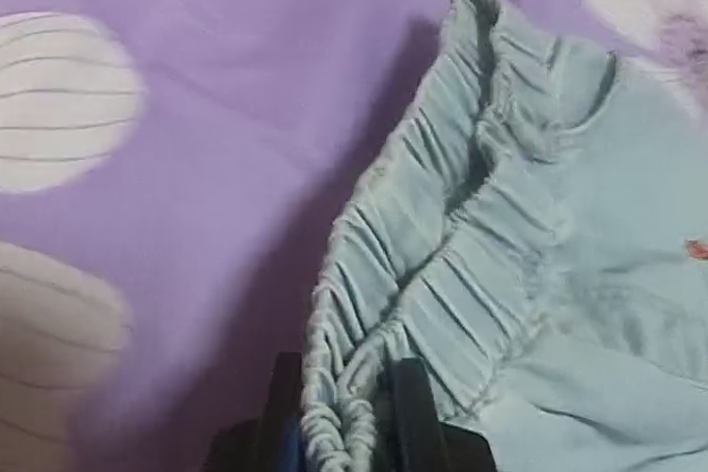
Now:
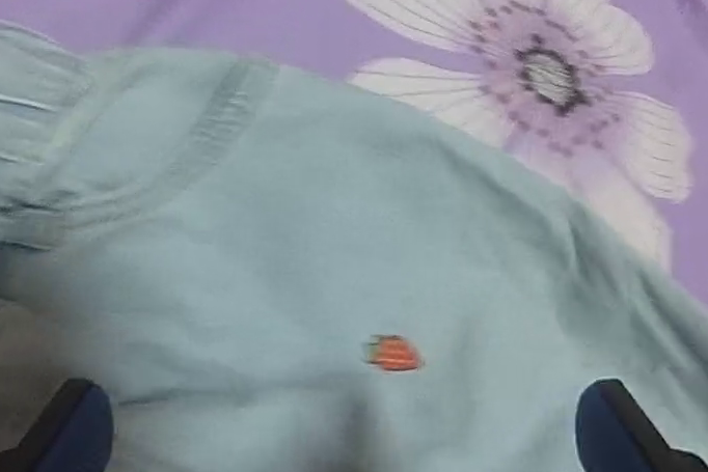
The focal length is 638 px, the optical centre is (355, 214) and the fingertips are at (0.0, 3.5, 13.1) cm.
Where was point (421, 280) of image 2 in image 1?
[701, 205]
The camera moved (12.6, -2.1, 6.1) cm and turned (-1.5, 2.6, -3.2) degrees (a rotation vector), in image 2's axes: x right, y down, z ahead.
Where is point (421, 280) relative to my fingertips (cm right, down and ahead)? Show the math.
In image 1: (701, 205)
Lens distortion: too large to triangulate
Depth ≈ 18.4 cm
Right of the camera = (x - centre x) * depth / focal length = (421 - 355) * 18.4 / 638 = 1.9 cm
Down from the camera = (y - centre y) * depth / focal length = (280 - 214) * 18.4 / 638 = 1.9 cm
Offset = (right, down, depth) - fingertips = (1.9, 1.9, 18.4) - (0.0, 3.5, 13.1) = (1.9, -1.6, 5.3) cm
Would the fingertips close on that exact spot? no
